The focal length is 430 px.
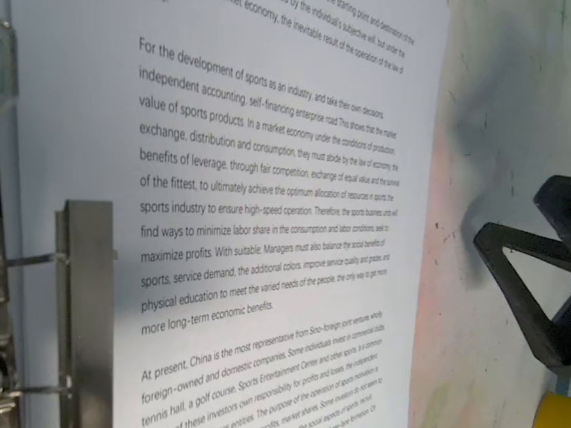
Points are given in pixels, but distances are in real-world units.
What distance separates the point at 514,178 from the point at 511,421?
0.738 ft

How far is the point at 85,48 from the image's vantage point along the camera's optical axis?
0.332ft

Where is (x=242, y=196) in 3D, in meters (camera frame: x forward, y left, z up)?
(0.148, 0.015, 0.005)

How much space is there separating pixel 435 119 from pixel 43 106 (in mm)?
221

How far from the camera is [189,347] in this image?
0.130m

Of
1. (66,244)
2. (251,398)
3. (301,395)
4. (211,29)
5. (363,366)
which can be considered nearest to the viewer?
(66,244)

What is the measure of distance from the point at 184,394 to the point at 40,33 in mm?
103

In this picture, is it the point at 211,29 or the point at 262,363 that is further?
the point at 262,363

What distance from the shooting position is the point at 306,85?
0.173 m

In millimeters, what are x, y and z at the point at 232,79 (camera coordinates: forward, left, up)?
(142, 18, 39)

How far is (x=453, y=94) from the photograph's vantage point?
11.26 inches

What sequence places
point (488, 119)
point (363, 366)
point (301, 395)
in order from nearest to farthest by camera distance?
1. point (301, 395)
2. point (363, 366)
3. point (488, 119)

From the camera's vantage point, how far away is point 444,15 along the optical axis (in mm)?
267

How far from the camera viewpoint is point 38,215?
89mm

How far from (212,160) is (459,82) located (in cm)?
20.0

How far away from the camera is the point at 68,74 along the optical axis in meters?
0.097

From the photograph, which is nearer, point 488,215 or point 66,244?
point 66,244

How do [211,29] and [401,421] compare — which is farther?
[401,421]

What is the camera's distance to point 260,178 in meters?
0.154

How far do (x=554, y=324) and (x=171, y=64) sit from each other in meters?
0.258

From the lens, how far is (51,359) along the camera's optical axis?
90 millimetres

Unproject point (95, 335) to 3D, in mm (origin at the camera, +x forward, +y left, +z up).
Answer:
(80, 39, -23)

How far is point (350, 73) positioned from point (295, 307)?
0.091 m
